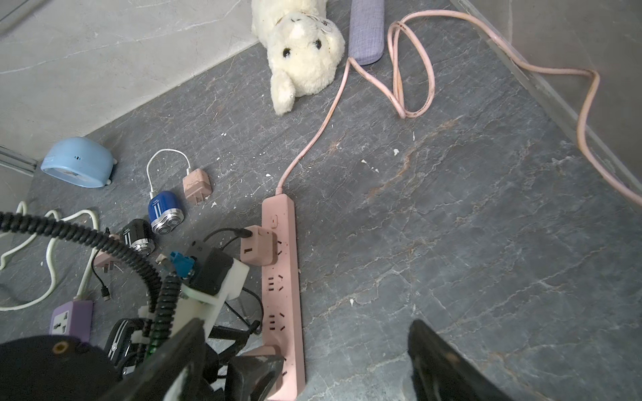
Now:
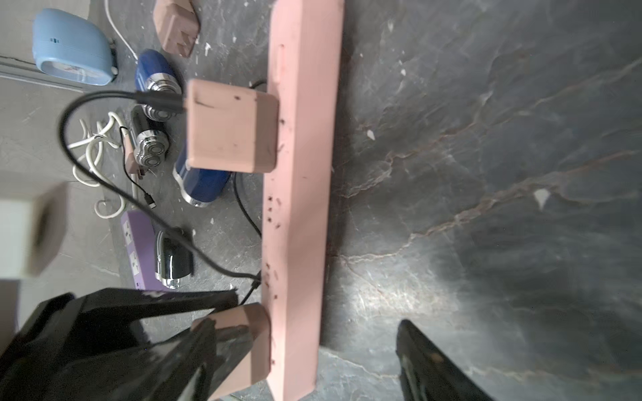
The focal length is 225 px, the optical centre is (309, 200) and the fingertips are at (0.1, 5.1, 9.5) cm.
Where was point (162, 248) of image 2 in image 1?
[123, 335]
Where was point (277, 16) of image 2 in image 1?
[265, 208]
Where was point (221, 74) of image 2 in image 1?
[221, 220]
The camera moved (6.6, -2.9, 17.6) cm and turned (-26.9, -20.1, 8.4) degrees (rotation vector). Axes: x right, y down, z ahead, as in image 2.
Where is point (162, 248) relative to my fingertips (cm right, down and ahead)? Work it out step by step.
In image 1: (123, 335)
Lens distortion: small
Corrected for the turn = (123, 335) rotated by (26.9, 20.1, -8.4) degrees = (253, 218)
Disparity in x = 253 − 162 = 91 px
Pixels from centre = 253 − 309 = -56 px
Depth = (focal length × move right − pixels from centre × move ahead) ÷ disparity = (225 × 6.6 − (-56) × 17.6) ÷ 91 = (1485 − (-985.6)) ÷ 91 = 2470.6 ÷ 91 = 27.1 cm
Right of the camera ≈ -17.7 cm
Down from the camera ≈ 5.4 cm
From the fingertips = (right, down, depth) − fingertips = (-17.7, 5.4, 27.1) − (0.1, 5.1, 9.5) = (-17.8, 0.3, 17.6) cm
If I closed now, would that point be between the fingertips? no
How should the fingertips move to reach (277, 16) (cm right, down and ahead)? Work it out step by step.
In image 1: (265, 208)
Lens distortion: small, but non-square pixels can throw off triangulation
Estimated depth ≈ 12.2 cm
Right of the camera ≈ -1.7 cm
Down from the camera ≈ -9.4 cm
From the fingertips = (right, down, depth) − fingertips = (-1.7, -9.4, 12.2) − (0.1, 5.1, 9.5) = (-1.8, -14.5, 2.7) cm
If I closed now, would that point be between the fingertips? no
